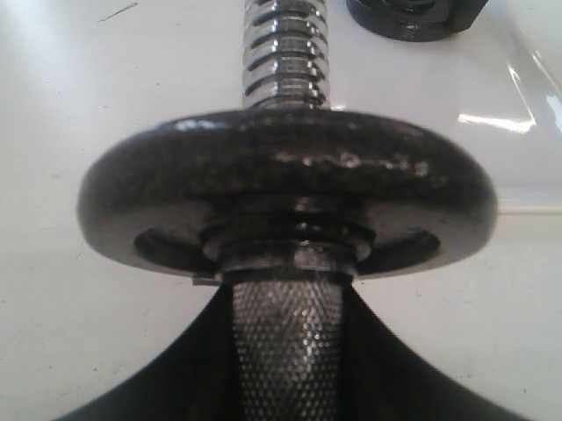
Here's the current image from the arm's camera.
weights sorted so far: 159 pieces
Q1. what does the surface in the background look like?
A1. a plain, pale whitish surface

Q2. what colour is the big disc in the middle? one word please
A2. black

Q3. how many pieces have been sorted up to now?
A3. 159 pieces

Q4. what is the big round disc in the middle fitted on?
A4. it's on a shiny metal bar with a ridged, threaded end.

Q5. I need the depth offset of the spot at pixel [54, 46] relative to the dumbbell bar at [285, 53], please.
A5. approximately 22.0 cm

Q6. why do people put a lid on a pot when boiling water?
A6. it keeps the heat in so the water boils faster.

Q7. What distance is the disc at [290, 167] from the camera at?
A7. approximately 5.5 cm

